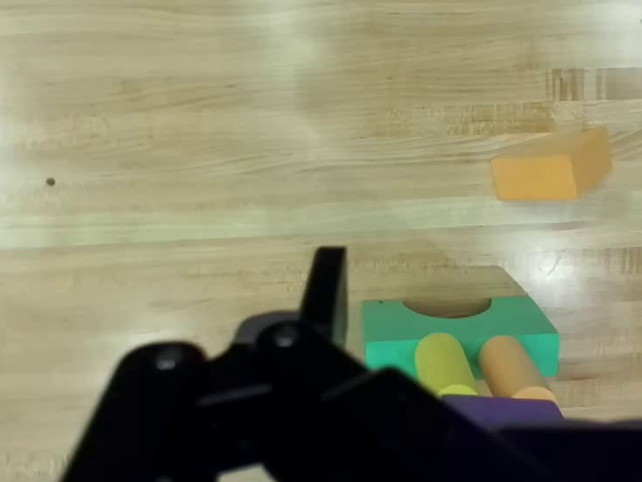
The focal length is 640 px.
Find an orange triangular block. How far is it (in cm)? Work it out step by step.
Pixel: (547, 169)
Edge pixels: (493, 178), (610, 158)
Size in the image = √((610 - 493)² + (178 - 158)²) = 119 px
Physical size ≈ 10.0 cm
Distance from the camera = focal length × physical size / size in the image = 640 × 10.0 / 119 = 53.8 cm
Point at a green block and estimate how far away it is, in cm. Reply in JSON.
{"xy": [395, 327], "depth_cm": 52.4}
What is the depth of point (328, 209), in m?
0.549
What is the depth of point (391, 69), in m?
0.527
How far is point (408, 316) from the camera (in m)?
0.542
